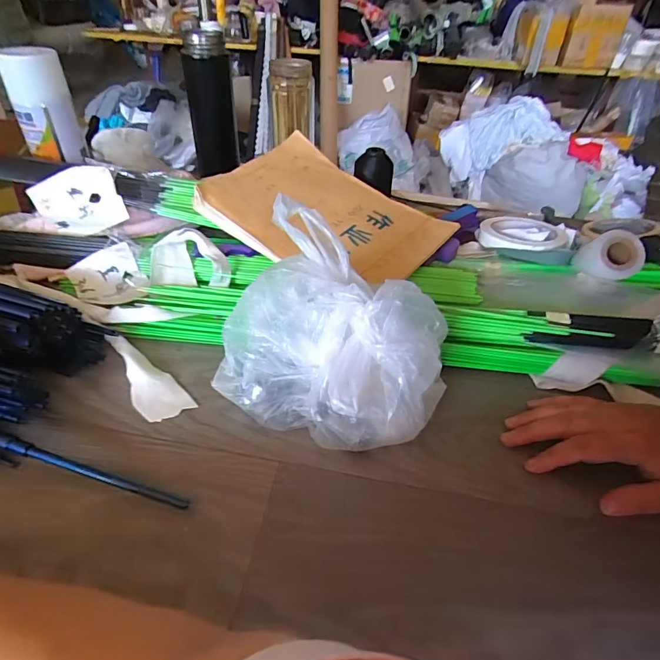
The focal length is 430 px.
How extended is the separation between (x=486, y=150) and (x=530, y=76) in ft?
1.735

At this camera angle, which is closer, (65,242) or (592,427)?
(592,427)

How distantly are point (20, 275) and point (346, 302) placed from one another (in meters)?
0.378

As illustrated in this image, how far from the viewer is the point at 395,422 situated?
0.320 m

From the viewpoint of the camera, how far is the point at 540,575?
27.7 centimetres

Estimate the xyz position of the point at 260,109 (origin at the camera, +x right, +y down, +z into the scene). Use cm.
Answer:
(-37.2, -117.7, 231.2)

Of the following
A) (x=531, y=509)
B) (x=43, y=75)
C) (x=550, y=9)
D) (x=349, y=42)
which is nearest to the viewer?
(x=531, y=509)

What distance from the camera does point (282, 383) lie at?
0.340 meters

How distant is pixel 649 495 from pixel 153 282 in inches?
18.59

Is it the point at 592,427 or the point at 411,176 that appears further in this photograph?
the point at 411,176

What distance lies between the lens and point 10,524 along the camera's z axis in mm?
295

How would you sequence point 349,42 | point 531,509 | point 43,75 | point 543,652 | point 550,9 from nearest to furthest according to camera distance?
point 543,652
point 531,509
point 43,75
point 550,9
point 349,42

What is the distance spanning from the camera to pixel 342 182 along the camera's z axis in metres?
0.552

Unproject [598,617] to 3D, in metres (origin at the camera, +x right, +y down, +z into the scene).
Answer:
(0.162, 0.174, 0.261)

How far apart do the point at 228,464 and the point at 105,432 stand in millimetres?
106

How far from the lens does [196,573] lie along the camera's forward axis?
10.65 inches

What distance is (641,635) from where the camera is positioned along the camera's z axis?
10.08 inches

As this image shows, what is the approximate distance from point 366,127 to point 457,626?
221.3 cm

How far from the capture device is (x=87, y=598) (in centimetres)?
19.7

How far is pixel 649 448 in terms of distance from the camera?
12.03 inches

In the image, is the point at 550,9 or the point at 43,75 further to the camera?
the point at 550,9

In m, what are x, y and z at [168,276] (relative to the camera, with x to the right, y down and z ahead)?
(-0.174, -0.058, 0.467)

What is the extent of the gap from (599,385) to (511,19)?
93.49 inches
